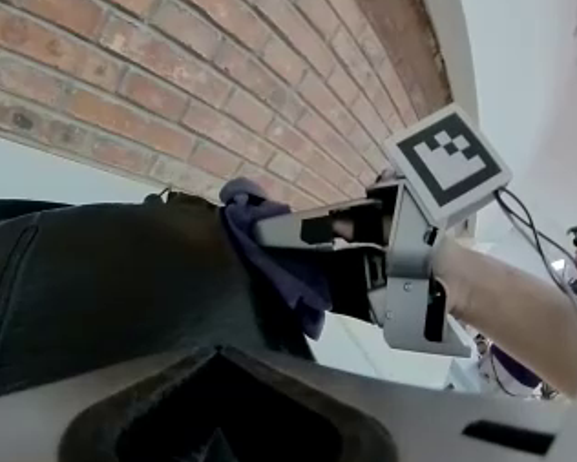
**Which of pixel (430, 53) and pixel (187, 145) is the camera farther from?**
pixel (430, 53)

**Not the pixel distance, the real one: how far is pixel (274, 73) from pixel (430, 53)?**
54.7 cm

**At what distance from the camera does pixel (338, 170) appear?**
81.5 cm

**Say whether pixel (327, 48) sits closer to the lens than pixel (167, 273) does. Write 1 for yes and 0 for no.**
0

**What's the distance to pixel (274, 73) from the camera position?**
48.3 cm

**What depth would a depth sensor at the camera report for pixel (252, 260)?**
23.0 cm

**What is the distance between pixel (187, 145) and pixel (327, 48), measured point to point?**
35.2 cm

